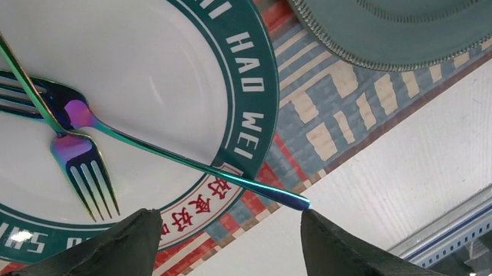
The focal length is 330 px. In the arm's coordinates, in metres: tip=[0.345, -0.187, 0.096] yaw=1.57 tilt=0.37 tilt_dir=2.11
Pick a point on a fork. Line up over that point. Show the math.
Fork: pixel (75, 116)
Spot straight below the gripper: (194, 134)
Gap right in the image ≈ -0.062 m
Gap up in the image ≈ 0.024 m
Image right, in the arm's axes = (cos(yaw), sin(yaw)) = (cos(1.57), sin(1.57)) = (0.001, 1.000)
Image up, in the arm's axes = (-sin(yaw), cos(yaw)) = (-1.000, 0.001)
Move = gap right · image right + gap up · image up = -0.062 · (0.001, 1.000) + 0.024 · (-1.000, 0.001) = (-0.024, -0.062) m
New position = tip + move = (0.345, -0.187) + (-0.024, -0.062) = (0.321, -0.249) m
Length of the move = √((-0.024)² + (-0.062)²) = 0.066 m
Lined up before the move (within 0.02 m)? 0.066 ≥ 0.02, so no
